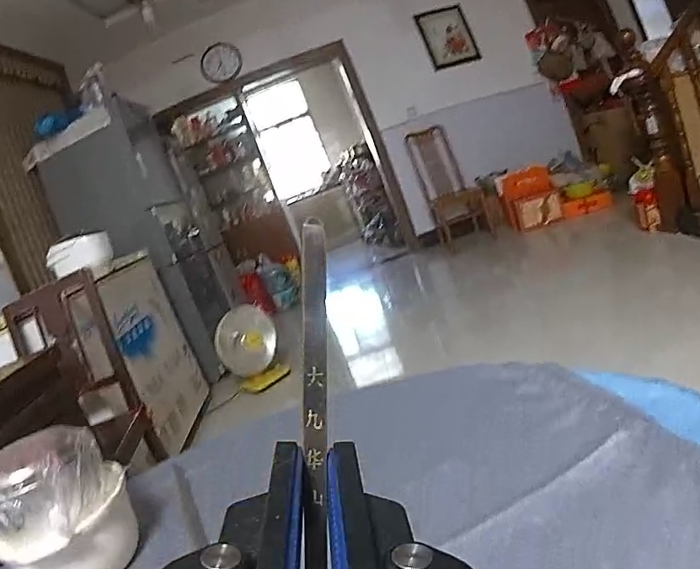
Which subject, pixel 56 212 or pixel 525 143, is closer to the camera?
pixel 56 212

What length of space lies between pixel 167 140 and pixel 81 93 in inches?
54.28

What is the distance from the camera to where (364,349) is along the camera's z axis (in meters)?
2.858

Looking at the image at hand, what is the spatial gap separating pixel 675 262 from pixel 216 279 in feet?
9.730

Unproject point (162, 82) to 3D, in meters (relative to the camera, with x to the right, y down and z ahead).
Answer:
(-1.707, -1.919, 4.369)

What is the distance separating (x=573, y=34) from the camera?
4.316 meters

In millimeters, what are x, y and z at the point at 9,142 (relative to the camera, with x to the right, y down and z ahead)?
(-2016, -898, 2545)

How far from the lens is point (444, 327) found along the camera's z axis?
9.012 ft

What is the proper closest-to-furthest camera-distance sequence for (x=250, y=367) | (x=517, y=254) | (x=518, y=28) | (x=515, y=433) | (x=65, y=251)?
(x=515, y=433) → (x=65, y=251) → (x=250, y=367) → (x=517, y=254) → (x=518, y=28)

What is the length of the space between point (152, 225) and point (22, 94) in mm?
1432

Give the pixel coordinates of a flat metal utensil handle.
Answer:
[314, 332]

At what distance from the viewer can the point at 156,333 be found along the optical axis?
2.359 metres

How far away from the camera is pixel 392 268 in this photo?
4472 mm

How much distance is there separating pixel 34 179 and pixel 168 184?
3.034 feet

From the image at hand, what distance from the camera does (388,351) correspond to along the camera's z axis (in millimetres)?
2706

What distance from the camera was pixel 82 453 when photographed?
0.470m

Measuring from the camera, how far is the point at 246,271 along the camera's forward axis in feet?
13.981

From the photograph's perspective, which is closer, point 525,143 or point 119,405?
point 119,405
